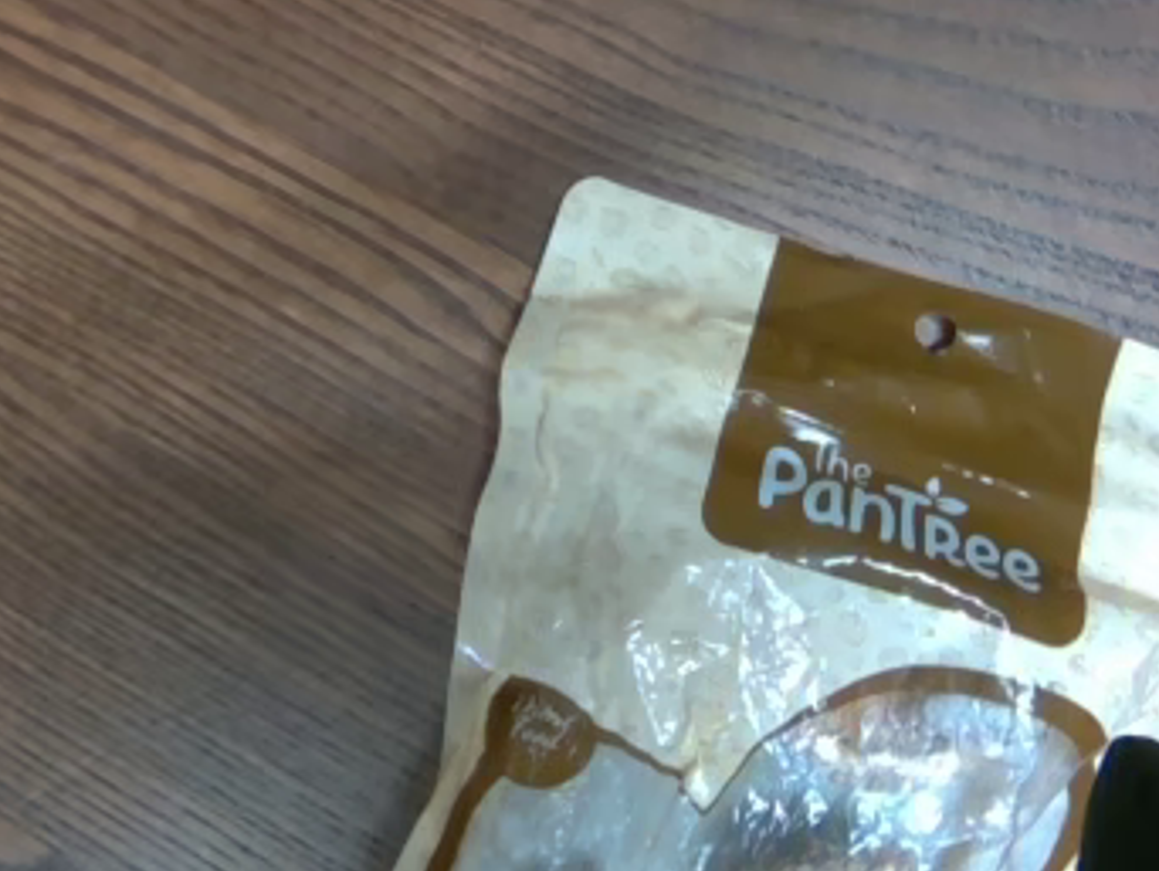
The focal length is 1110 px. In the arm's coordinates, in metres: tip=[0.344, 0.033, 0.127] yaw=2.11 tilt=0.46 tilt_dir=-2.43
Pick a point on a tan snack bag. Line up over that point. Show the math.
Tan snack bag: pixel (899, 530)
Spot straight below the gripper: (530, 585)
Gap right in the picture ≈ 0.067 m
Gap up in the picture ≈ 0.012 m
Picture right, in the arm's axes = (cos(yaw), sin(yaw)) = (cos(2.11), sin(2.11)) = (-0.513, 0.858)
Picture up, in the arm's axes = (-sin(yaw), cos(yaw)) = (-0.858, -0.513)
Move = gap right · picture right + gap up · picture up = 0.067 · (-0.513, 0.858) + 0.012 · (-0.858, -0.513) = (-0.045, 0.051) m
Target = tip + move = (0.344, 0.033) + (-0.045, 0.051) = (0.299, 0.084) m
Distance to move = √((-0.045)² + 0.051²) = 0.068 m
Already lined up (within 0.02 m)? 0.068 ≥ 0.02, so no
